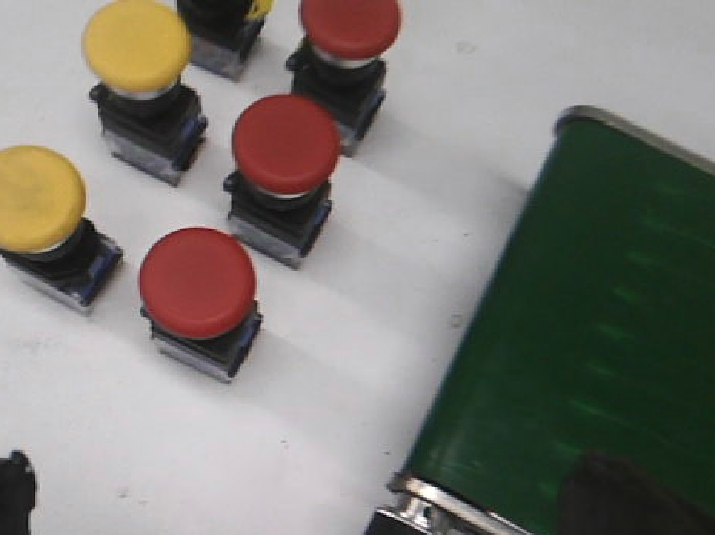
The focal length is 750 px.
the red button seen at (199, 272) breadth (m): 0.04
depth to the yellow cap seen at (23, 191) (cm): 25
